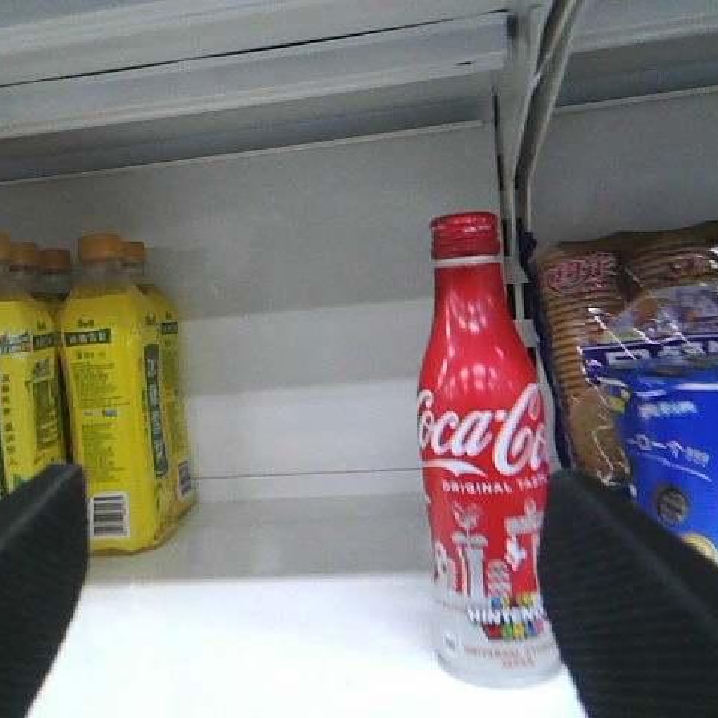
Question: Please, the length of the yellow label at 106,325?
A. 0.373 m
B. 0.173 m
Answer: B

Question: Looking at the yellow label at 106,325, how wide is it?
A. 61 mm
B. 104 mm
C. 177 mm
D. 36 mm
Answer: A

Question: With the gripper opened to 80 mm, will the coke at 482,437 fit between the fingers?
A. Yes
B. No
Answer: A

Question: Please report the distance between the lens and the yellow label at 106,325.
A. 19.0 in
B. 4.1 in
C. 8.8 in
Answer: A

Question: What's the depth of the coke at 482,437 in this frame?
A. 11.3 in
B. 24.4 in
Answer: A

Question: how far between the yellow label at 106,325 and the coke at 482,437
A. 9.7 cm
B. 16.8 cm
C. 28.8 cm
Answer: C

